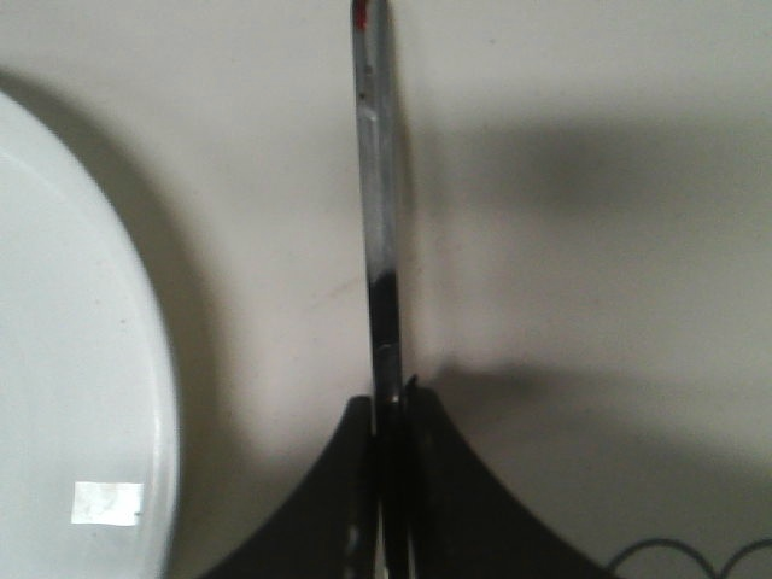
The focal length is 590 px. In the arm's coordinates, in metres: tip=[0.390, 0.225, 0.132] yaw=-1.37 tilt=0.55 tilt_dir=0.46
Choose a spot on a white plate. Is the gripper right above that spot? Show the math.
White plate: at (87, 376)
Where the gripper would land: (401, 435)
Error right in the picture ≈ -0.072 m
Error up in the picture ≈ 0.014 m
Picture right, in the arm's axes = (cos(yaw), sin(yaw)) = (cos(-1.37), sin(-1.37)) = (0.199, -0.980)
Picture up, in the arm's axes = (-sin(yaw), cos(yaw)) = (0.980, 0.199)
Move = error right × picture right + error up × picture up = -0.072 × (0.199, -0.980) + 0.014 × (0.980, 0.199) = (-0.001, 0.073) m
Target = tip + move = (0.390, 0.225) + (-0.001, 0.073) = (0.389, 0.298) m
Distance to move = √((-0.001)² + 0.073²) = 0.073 m
Lined up (within 0.02 m)? 0.073 ≥ 0.02, so no
